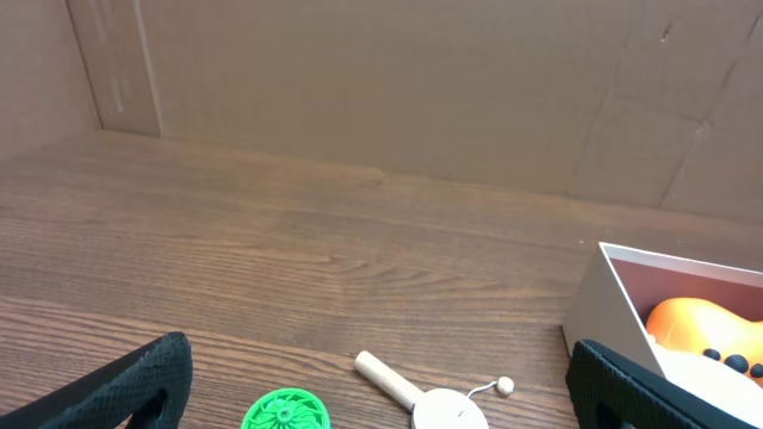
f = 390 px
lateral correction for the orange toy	right
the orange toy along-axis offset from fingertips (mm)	143
